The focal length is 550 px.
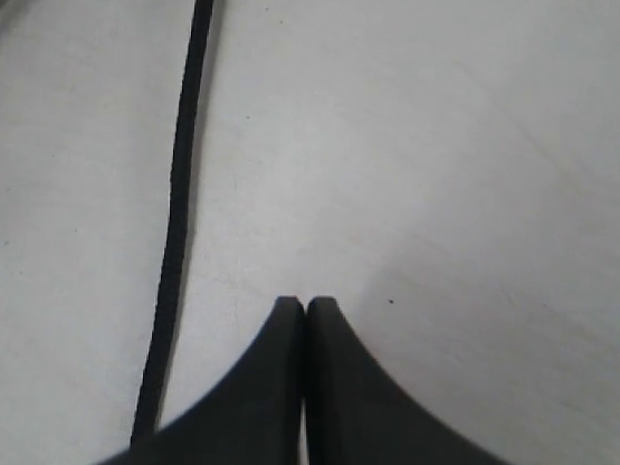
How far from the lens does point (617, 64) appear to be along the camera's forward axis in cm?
18.2

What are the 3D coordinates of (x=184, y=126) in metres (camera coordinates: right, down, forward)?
(-0.044, -0.037, 0.190)

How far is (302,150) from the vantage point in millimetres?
188

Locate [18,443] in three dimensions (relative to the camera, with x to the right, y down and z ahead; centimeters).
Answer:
(-9.7, 7.0, 18.6)

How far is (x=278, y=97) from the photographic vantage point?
7.50 inches

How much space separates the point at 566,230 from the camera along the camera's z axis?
179 mm

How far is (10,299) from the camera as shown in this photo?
19.1cm

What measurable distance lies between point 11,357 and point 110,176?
0.07 metres

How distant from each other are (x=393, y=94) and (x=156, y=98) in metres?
0.08

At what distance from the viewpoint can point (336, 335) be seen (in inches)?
3.88

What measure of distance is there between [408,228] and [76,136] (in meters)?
0.12

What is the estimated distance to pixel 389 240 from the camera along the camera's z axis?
18.3 cm

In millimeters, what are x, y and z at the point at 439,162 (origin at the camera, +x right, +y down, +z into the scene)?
(43, -23, 184)

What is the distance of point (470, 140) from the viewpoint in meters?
0.18

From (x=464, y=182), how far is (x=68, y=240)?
137mm

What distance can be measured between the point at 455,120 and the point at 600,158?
4.6 centimetres

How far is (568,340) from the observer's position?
17.6 centimetres

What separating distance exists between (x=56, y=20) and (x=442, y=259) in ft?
0.54
